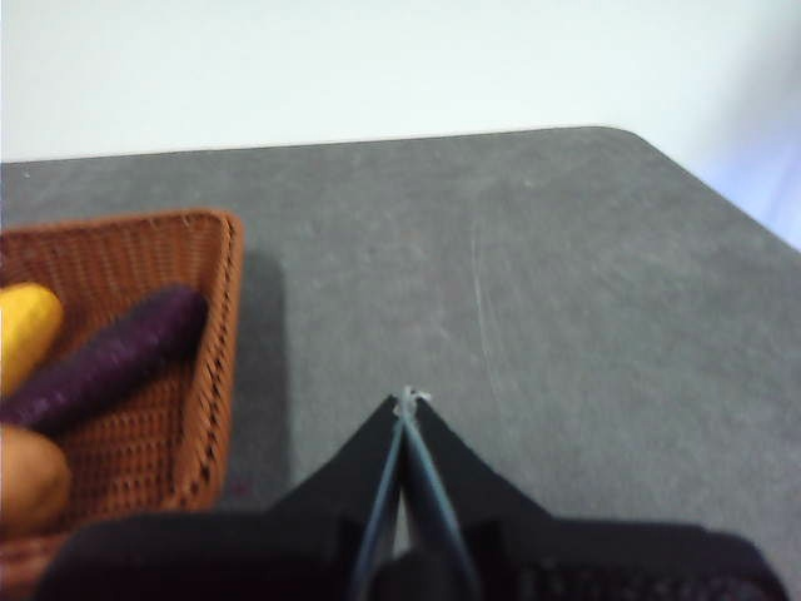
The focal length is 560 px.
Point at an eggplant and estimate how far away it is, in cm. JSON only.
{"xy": [159, 331], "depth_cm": 33.8}
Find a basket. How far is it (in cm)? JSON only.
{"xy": [154, 453], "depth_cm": 30.5}
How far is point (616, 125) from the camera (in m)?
0.765
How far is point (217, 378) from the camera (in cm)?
28.3
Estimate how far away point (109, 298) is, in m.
0.420
